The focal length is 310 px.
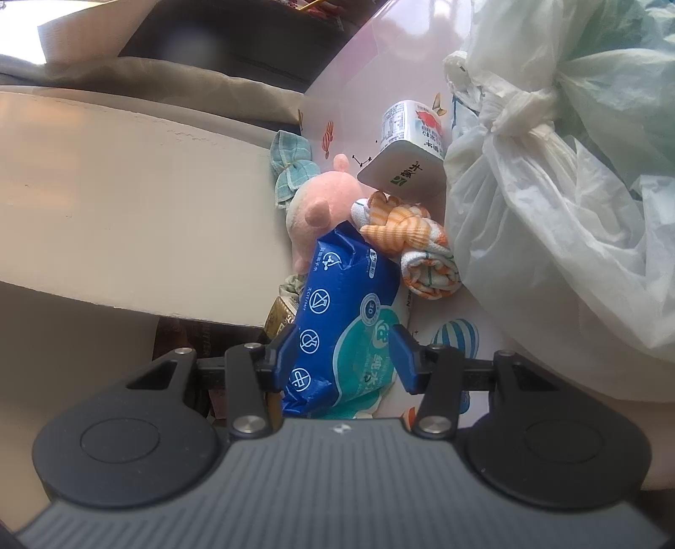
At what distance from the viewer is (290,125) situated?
1.889 ft

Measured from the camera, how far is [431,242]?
0.187m

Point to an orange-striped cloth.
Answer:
[404, 245]

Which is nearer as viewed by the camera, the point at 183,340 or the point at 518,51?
the point at 518,51

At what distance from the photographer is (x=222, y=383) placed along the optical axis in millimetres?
87

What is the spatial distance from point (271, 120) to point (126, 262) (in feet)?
1.224

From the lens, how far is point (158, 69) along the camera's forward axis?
0.405 m

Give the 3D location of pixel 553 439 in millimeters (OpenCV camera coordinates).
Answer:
(41, 35, 44)

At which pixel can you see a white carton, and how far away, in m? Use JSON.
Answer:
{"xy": [404, 148], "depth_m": 0.203}

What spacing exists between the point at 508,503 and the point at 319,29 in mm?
819

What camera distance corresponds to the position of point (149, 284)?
1.166ft

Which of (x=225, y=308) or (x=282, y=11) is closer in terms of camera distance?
(x=225, y=308)

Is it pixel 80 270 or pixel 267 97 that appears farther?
pixel 267 97

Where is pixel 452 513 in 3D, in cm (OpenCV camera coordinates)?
(1.6, 3.7, 3.3)

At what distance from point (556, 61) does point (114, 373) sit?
0.939 meters

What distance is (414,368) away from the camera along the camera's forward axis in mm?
95

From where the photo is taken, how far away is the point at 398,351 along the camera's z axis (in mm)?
117

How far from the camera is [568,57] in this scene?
0.076 metres

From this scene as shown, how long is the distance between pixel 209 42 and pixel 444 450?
72.5 centimetres

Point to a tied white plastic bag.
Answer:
[570, 202]
